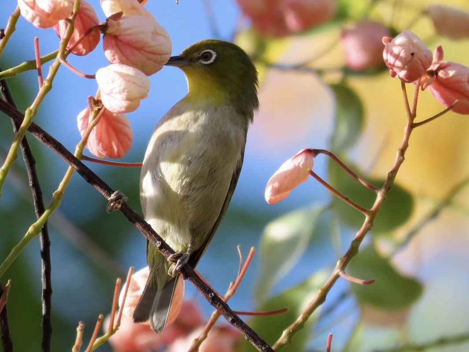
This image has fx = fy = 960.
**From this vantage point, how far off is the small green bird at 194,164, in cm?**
About 34.1 centimetres.

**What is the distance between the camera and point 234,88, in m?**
About 0.378 metres.

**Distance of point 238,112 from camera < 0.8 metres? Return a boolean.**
True

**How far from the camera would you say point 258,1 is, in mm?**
About 376 millimetres.

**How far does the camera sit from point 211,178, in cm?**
About 34.6 centimetres.

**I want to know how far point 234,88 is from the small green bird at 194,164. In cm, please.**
About 4.9 centimetres.

